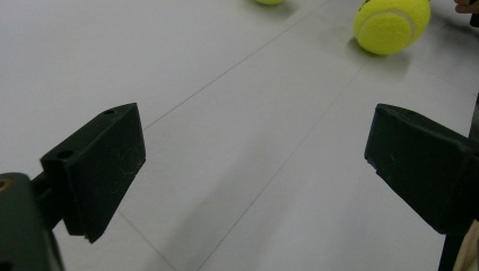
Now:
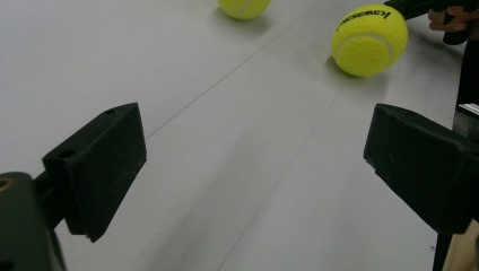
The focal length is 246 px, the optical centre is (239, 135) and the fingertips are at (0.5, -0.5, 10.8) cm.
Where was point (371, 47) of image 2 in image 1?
[393, 23]
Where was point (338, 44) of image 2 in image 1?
[360, 22]
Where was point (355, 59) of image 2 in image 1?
[377, 36]
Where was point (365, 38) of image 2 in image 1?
[387, 15]
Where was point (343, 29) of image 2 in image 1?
[366, 8]
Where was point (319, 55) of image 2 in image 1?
[341, 37]
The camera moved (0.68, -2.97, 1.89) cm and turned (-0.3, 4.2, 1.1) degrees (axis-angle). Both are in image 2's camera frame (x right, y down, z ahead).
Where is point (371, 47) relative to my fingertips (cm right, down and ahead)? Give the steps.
In image 1: (393, 23)
Lens distortion: small
With the camera's turn undone = (393, 23) rotated by (0.3, -4.2, -1.1) degrees = (367, 23)
Shift in y = 23 - 47 = -24 px
Pixels from centre = 23 - 135 = -112 px
Depth = (focal length × move down - pixels from centre × move ahead) / shift = (246 × (-2.97) - (-112) × 1.89) / (-24) = (-730.62 - (-211.68)) / (-24) = -518.94 / (-24) = 21.6 cm
Right of the camera = (x - centre x) × depth / focal length = (371 - 239) × 21.6 / 246 = 11.6 cm
Down from the camera = (y - centre y) × depth / focal length = (47 - 135) × 21.6 / 246 = -7.7 cm
Offset = (right, down, depth) - fingertips = (11.6, -7.7, 21.6) - (0.5, -0.5, 10.8) = (11.1, -7.2, 10.8) cm
Would the fingertips close on that exact spot? no
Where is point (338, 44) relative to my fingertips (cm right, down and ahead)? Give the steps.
In image 1: (360, 22)
Lens distortion: small
With the camera's turn undone = (360, 22) rotated by (0.3, -4.2, -1.1) degrees = (336, 22)
Shift in y = 22 - 44 = -22 px
Pixels from centre = 22 - 135 = -113 px
Depth = (focal length × move down - pixels from centre × move ahead) / shift = (246 × (-2.97) - (-113) × 1.89) / (-22) = (-730.62 - (-213.57)) / (-22) = -517.05 / (-22) = 23.5 cm
Right of the camera = (x - centre x) × depth / focal length = (338 - 239) × 23.5 / 246 = 9.5 cm
Down from the camera = (y - centre y) × depth / focal length = (44 - 135) × 23.5 / 246 = -8.7 cm
Offset = (right, down, depth) - fingertips = (9.5, -8.7, 23.5) - (0.5, -0.5, 10.8) = (9.0, -8.2, 12.7) cm
Would the fingertips close on that exact spot? no
